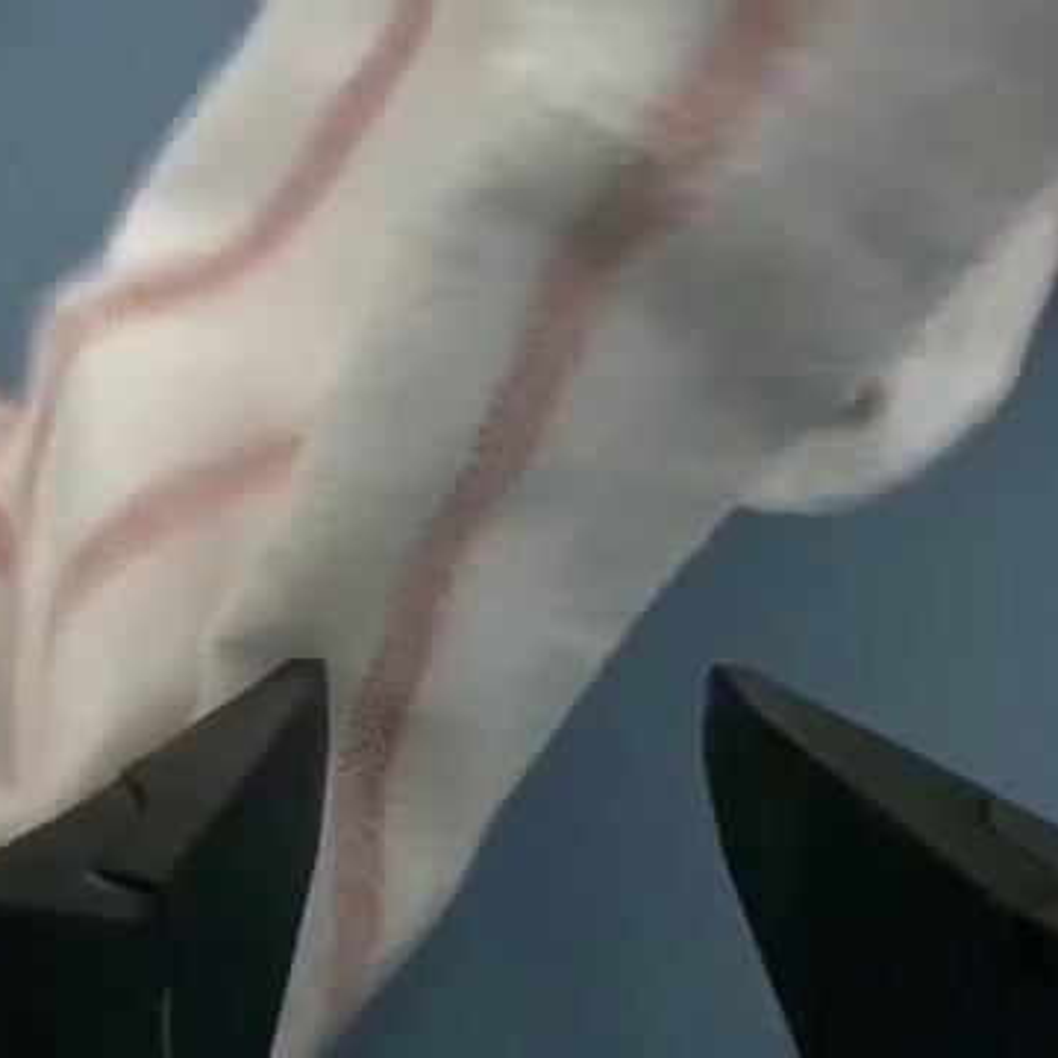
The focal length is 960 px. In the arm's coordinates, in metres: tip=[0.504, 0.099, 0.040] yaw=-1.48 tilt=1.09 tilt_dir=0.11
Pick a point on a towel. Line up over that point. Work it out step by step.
Towel: at (462, 442)
Going straight down, the gripper lands at: (515, 867)
Gap right in the picture ≈ -0.006 m
Gap up in the picture ≈ 0.019 m
Picture right, in the arm's axes = (cos(yaw), sin(yaw)) = (cos(-1.48), sin(-1.48)) = (0.091, -0.996)
Picture up, in the arm's axes = (-sin(yaw), cos(yaw)) = (0.996, 0.091)
Move = gap right × picture right + gap up × picture up = -0.006 × (0.091, -0.996) + 0.019 × (0.996, 0.091) = (0.018, 0.008) m
New position = tip + move = (0.504, 0.099) + (0.018, 0.008) = (0.522, 0.107) m
Length of the move = √(0.018² + 0.008²) = 0.01970 m
Lined up before the move (within 0.02 m)? 0.01970 < 0.02, so yes
